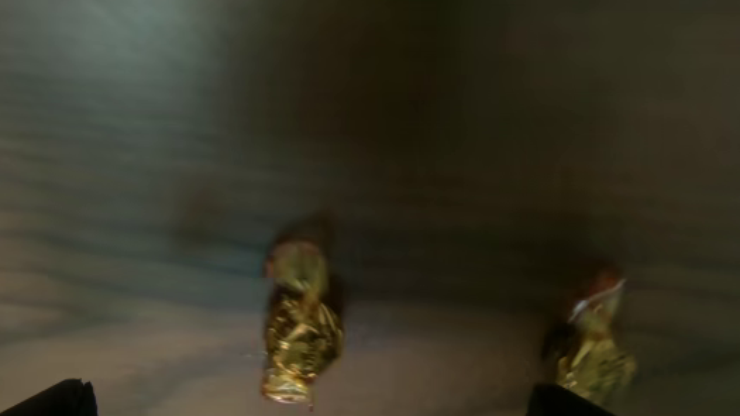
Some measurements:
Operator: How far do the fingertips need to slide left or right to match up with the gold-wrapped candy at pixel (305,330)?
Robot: Left: 0.4 cm.
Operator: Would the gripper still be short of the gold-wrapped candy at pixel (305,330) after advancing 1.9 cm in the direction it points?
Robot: Yep.
